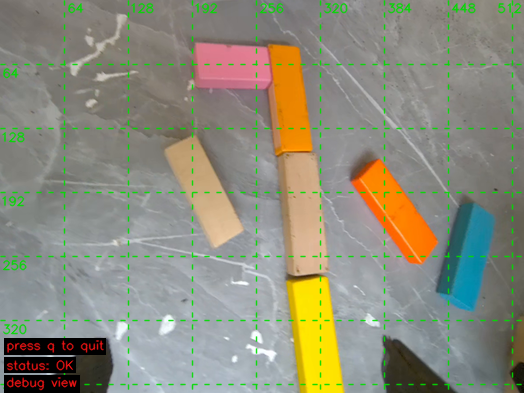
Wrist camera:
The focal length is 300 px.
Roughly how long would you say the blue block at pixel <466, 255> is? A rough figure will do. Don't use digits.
Four inches.

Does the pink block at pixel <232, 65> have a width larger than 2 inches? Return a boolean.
False

